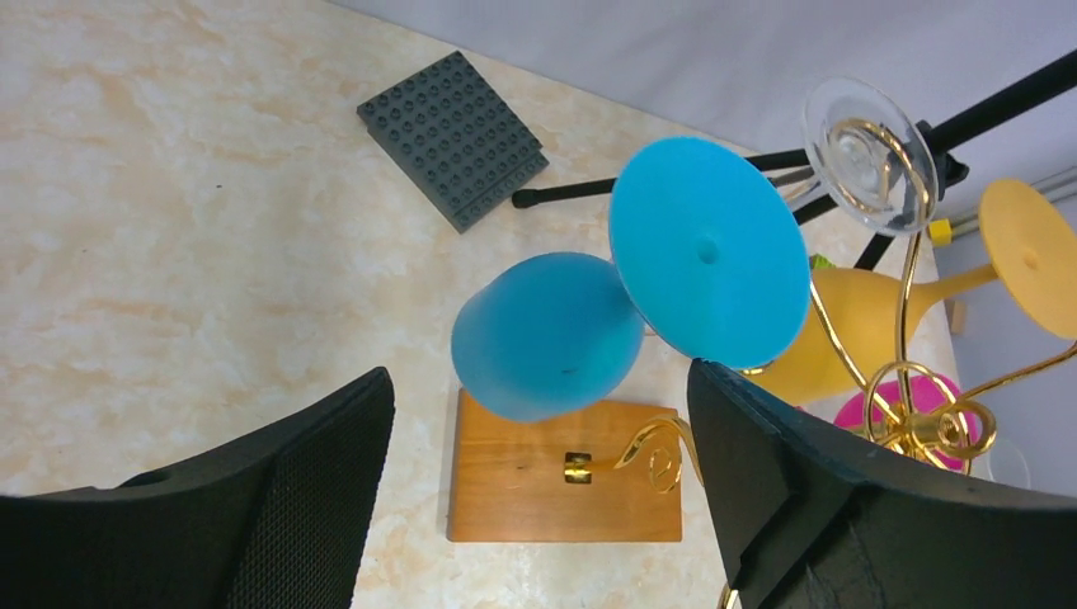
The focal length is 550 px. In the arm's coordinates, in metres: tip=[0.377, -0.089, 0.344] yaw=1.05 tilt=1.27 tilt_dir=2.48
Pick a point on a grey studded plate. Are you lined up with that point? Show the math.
Grey studded plate: at (454, 136)
Spot straight below the gripper: (377, 465)
Error right in the image ~ 0.030 m
Error up in the image ~ 0.295 m
Image right, in the arm's axes = (cos(yaw), sin(yaw)) = (cos(1.05), sin(1.05)) = (0.498, 0.867)
Image up, in the arm's axes = (-sin(yaw), cos(yaw)) = (-0.867, 0.498)
Move = error right * image right + error up * image up = 0.030 * (0.498, 0.867) + 0.295 * (-0.867, 0.498) = (-0.241, 0.173) m
Goal = tip + move = (0.377, -0.089) + (-0.241, 0.173) = (0.136, 0.084) m
Distance to move = sqrt((-0.241)**2 + 0.173**2) = 0.297 m
Lined up (within 0.02 m)? 0.297 >= 0.02, so no
